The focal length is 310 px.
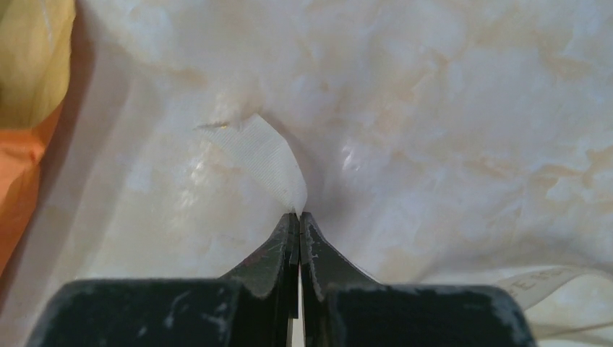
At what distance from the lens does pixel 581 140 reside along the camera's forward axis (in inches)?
5.67

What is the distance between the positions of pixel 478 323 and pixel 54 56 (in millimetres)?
163

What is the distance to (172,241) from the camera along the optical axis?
6.09 inches

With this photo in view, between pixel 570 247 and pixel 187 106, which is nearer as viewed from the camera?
pixel 187 106

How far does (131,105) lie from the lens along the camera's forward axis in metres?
0.13

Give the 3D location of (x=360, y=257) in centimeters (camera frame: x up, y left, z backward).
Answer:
(-4.2, -2.8, -16.1)

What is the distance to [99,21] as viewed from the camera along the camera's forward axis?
123mm

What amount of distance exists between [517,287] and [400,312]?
0.586ft

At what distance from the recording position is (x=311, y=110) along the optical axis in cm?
13.6

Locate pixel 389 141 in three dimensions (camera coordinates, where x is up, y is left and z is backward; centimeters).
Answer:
(1.6, -3.8, -14.2)

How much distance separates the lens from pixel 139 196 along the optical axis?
147mm

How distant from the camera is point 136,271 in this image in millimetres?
160

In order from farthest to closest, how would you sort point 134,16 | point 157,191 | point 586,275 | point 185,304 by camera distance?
1. point 586,275
2. point 157,191
3. point 134,16
4. point 185,304

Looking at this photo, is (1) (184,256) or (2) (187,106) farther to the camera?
(1) (184,256)

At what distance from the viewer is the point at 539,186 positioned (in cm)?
15.1

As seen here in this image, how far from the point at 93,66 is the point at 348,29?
0.348 feet

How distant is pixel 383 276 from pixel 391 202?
43 mm

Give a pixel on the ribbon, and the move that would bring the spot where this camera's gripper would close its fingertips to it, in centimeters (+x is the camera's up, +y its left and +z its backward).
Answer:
(264, 155), offset (2.9, 1.5, 0.7)
